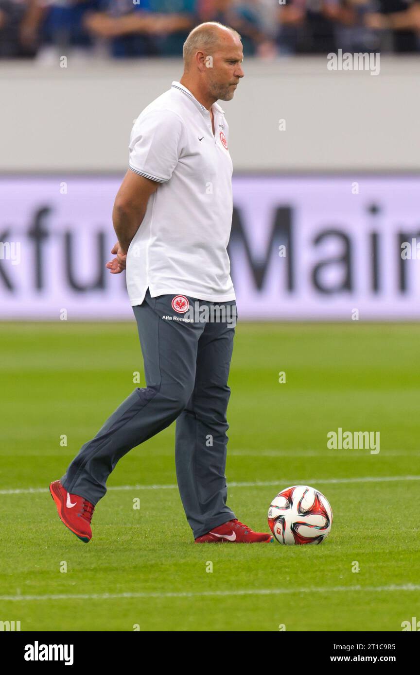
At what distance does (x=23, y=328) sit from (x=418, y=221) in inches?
250

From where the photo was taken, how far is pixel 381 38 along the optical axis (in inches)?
802

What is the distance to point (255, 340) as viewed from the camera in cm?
1819

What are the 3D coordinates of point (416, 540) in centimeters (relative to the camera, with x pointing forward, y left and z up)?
(630, -105, -103)

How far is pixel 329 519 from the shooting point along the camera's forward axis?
6258 millimetres

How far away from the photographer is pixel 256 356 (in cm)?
1655

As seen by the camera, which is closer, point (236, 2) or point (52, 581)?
point (52, 581)

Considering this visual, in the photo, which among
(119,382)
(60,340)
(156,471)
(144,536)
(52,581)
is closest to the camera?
(52,581)

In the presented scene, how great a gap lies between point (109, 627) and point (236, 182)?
15463mm

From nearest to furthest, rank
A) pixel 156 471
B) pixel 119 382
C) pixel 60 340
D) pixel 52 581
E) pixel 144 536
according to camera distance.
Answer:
pixel 52 581
pixel 144 536
pixel 156 471
pixel 119 382
pixel 60 340

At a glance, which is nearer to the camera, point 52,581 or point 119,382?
point 52,581

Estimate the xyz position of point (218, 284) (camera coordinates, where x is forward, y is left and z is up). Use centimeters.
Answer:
(614, -4, 26)

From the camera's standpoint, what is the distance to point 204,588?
5.25 metres

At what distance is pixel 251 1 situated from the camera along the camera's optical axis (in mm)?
20625

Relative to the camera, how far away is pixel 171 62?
20.6 m

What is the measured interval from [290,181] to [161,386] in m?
14.2

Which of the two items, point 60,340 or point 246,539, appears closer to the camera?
point 246,539

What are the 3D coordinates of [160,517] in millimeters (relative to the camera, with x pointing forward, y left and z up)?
(7176, 289, -1044)

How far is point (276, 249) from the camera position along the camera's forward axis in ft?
62.3

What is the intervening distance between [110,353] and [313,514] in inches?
425

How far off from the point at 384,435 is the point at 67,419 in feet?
9.96

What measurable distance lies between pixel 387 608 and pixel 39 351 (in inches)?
498

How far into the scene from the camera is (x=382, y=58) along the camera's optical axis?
20641 mm
